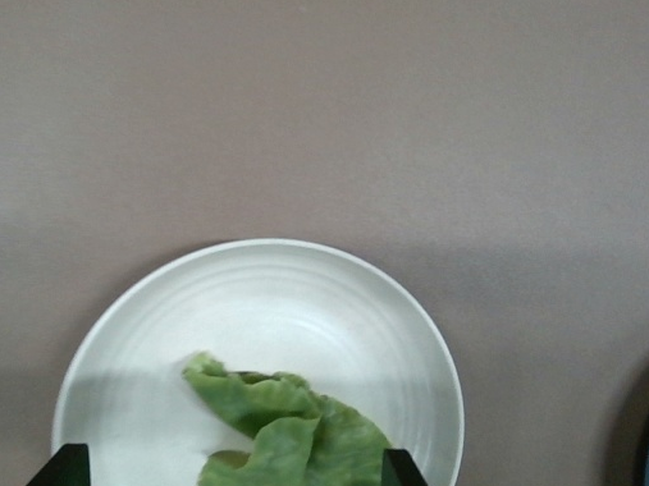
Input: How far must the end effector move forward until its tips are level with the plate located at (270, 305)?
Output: 3.6 in
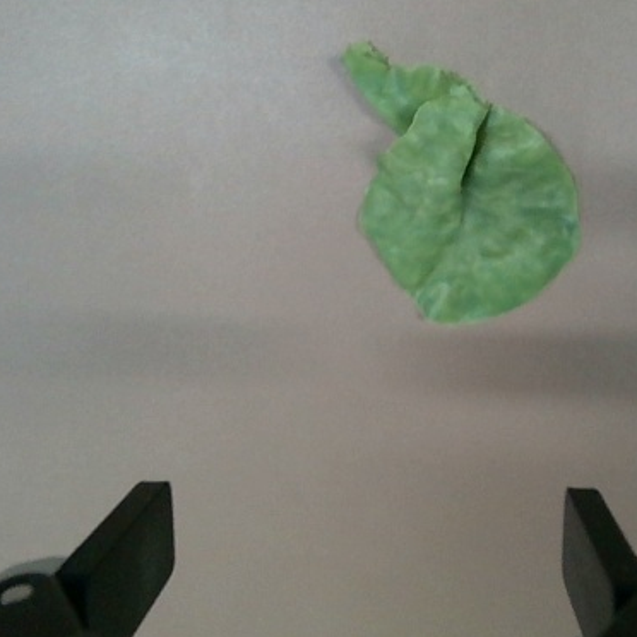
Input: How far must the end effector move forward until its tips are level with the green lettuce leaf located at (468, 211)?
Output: 6.8 in
